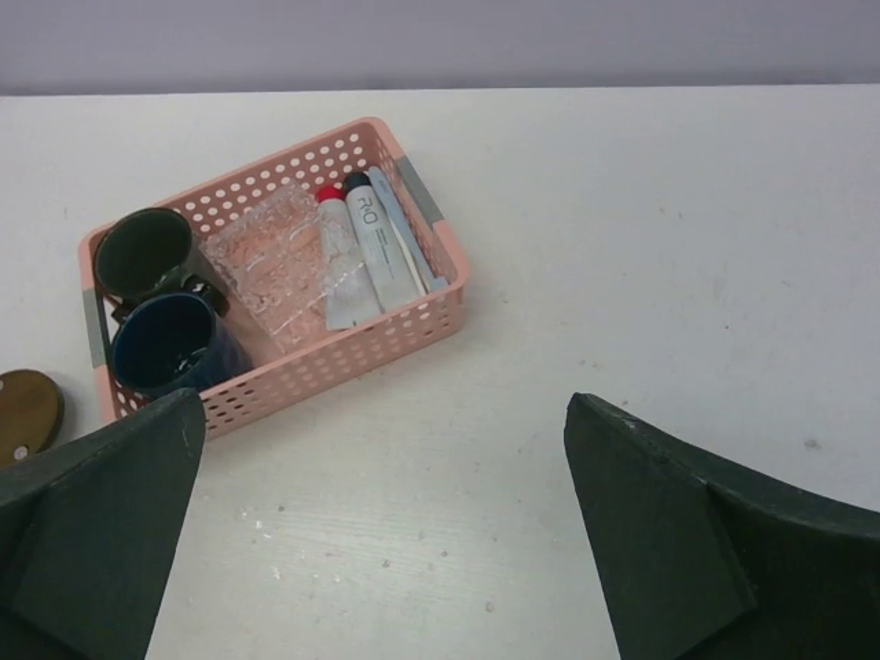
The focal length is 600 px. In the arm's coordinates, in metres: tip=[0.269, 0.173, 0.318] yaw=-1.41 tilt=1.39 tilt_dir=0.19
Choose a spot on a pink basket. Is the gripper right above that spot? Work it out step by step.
Pink basket: at (299, 374)
Where the gripper would land: (459, 571)
Gap right in the image ≈ -0.116 m
Gap up in the image ≈ 0.143 m
Image right, in the arm's axes = (cos(yaw), sin(yaw)) = (cos(-1.41), sin(-1.41)) = (0.160, -0.987)
Image up, in the arm's axes = (-sin(yaw), cos(yaw)) = (0.987, 0.160)
Move = gap right × image right + gap up × image up = -0.116 × (0.160, -0.987) + 0.143 × (0.987, 0.160) = (0.123, 0.137) m
Target = tip + move = (0.269, 0.173) + (0.123, 0.137) = (0.392, 0.310) m
Distance to move = √(0.123² + 0.137²) = 0.184 m
Lined up (within 0.02 m)? 0.184 ≥ 0.02, so no
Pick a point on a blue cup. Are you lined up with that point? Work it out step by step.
Blue cup: at (178, 351)
Where the gripper would land: (459, 571)
Gap right in the image ≈ -0.227 m
Gap up in the image ≈ 0.176 m
Image right, in the arm's axes = (cos(yaw), sin(yaw)) = (cos(-1.41), sin(-1.41)) = (0.160, -0.987)
Image up, in the arm's axes = (-sin(yaw), cos(yaw)) = (0.987, 0.160)
Move = gap right × image right + gap up × image up = -0.227 × (0.160, -0.987) + 0.176 × (0.987, 0.160) = (0.137, 0.252) m
Target = tip + move = (0.269, 0.173) + (0.137, 0.252) = (0.406, 0.425) m
Distance to move = √(0.137² + 0.252²) = 0.287 m
Lined up (within 0.02 m)? 0.287 ≥ 0.02, so no
